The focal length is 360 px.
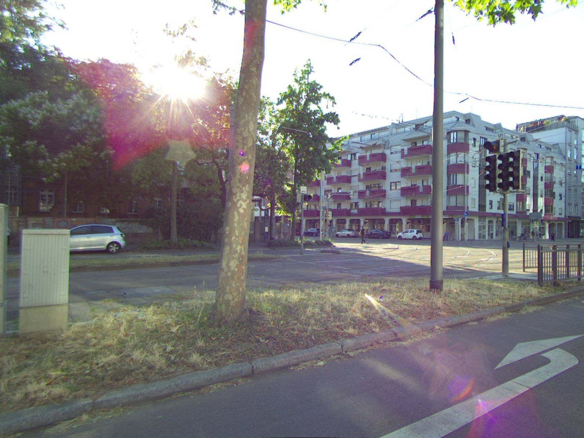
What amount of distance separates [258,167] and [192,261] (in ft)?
58.1

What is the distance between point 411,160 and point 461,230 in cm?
1248

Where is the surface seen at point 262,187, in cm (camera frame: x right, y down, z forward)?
(-234, -246, 2898)

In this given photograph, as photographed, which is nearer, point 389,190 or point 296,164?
point 296,164

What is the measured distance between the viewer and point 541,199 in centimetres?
6302

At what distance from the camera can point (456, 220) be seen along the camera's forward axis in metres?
48.1

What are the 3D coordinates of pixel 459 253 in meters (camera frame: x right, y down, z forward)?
(9.41, 1.85, 19.74)

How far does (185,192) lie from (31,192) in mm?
15616

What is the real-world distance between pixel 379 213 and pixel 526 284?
51018mm

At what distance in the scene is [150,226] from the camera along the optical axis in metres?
26.5

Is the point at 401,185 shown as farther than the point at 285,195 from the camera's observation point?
Yes

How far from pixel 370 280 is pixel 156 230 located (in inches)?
848

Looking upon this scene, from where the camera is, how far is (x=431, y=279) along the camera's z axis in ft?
23.0

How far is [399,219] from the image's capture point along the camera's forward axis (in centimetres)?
5941

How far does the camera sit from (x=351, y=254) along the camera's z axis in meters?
18.1

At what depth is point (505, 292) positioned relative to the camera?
6853 mm

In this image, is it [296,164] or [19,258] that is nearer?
[19,258]

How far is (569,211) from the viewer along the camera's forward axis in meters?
70.6

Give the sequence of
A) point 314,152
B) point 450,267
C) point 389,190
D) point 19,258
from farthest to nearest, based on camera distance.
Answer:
point 389,190, point 314,152, point 450,267, point 19,258

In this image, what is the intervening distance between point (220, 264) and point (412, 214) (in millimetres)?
52051

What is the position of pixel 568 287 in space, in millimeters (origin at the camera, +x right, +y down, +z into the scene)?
(6162, 1455, 7727)

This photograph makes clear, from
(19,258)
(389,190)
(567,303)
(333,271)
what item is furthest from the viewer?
(389,190)

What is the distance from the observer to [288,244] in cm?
2665
